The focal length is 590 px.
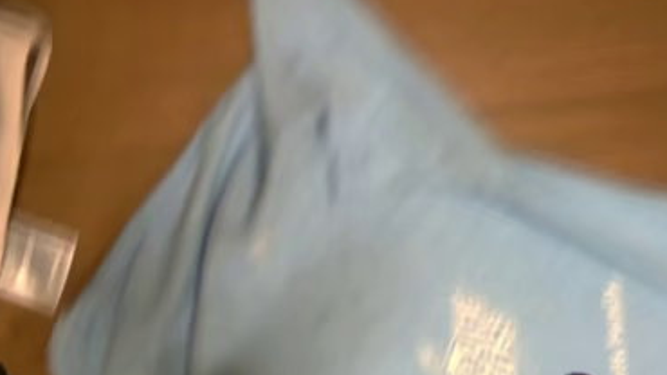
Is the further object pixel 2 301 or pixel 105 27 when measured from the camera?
pixel 105 27

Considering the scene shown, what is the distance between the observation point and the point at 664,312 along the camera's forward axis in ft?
1.112

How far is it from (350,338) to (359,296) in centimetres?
2.3

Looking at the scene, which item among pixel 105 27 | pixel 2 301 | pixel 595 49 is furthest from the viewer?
pixel 595 49

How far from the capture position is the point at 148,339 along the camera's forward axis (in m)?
0.309

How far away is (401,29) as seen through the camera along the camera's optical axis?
342mm

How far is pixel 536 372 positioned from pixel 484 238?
0.253 feet

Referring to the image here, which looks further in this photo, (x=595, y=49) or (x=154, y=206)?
(x=595, y=49)

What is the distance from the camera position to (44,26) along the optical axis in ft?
1.055

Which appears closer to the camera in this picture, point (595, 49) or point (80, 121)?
point (80, 121)

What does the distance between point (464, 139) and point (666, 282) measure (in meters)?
0.137

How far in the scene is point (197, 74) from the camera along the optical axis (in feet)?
1.074

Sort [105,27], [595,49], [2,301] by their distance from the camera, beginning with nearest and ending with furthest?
[2,301] → [105,27] → [595,49]

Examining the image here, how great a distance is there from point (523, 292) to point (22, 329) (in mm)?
274

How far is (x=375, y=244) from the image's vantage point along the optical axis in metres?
0.327

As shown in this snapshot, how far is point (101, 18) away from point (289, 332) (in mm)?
206

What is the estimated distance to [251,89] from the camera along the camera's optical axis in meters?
0.330

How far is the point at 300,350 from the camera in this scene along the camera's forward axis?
31.7 centimetres

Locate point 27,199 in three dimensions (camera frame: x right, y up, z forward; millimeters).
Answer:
(-169, -7, 310)

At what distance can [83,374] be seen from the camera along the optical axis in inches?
11.96

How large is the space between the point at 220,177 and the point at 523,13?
20.0 cm

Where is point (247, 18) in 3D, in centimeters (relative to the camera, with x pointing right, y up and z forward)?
(-5.0, 9.7, 33.4)

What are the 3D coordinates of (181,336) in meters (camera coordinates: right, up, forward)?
(-0.083, -0.080, 0.311)
